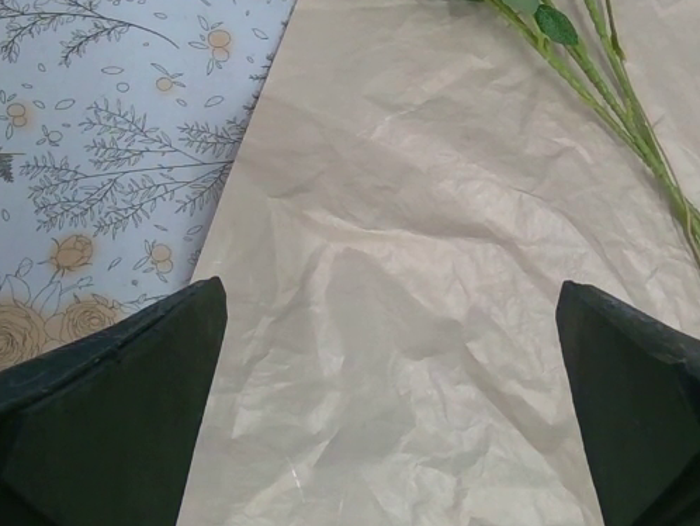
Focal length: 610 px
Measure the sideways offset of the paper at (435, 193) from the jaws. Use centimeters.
My estimate is 2.4cm right.
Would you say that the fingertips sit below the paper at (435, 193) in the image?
Yes.
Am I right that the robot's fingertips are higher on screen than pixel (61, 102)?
No.
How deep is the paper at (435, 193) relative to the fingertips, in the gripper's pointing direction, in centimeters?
About 16.8cm, forward only.
